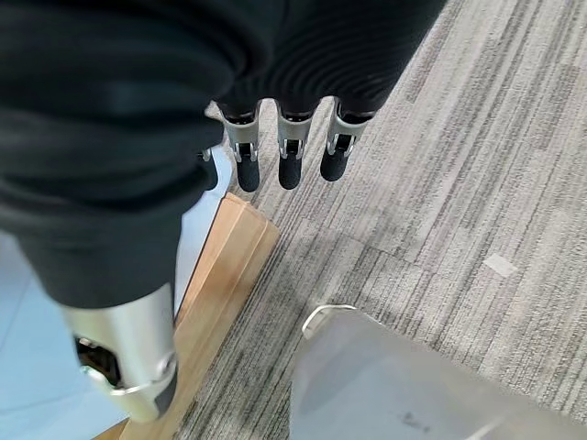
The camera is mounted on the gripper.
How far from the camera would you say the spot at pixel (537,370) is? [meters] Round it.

0.44 meters

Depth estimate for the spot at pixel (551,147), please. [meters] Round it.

0.49 meters

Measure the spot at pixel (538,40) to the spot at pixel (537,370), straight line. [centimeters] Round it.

59 centimeters

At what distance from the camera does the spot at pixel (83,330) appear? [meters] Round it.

0.07 meters

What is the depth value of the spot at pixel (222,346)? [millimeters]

601 millimeters

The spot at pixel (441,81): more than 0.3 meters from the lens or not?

Yep

